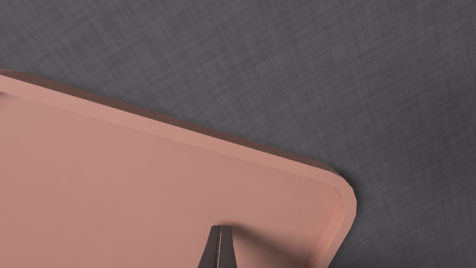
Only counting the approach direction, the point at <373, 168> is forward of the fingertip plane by 2.5 cm.
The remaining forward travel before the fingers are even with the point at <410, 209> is 2.2 cm.
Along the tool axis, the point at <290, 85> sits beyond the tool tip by 2.8 cm.
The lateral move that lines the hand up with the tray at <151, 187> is 3.7 cm to the left.
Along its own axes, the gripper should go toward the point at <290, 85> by 3.6 cm to the right and 7.5 cm up.
